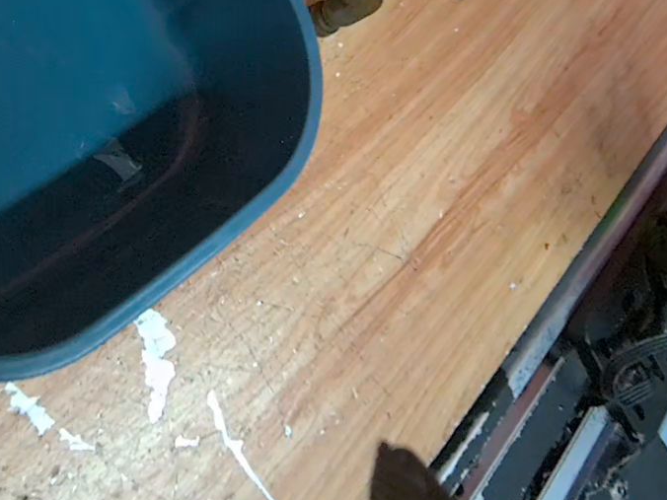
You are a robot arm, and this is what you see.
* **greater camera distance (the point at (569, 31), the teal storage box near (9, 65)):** The point at (569, 31).
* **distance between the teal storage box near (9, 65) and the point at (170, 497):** 15.5 centimetres.
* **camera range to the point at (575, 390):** 41.2 centimetres.
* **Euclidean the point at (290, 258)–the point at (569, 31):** 26.5 centimetres.
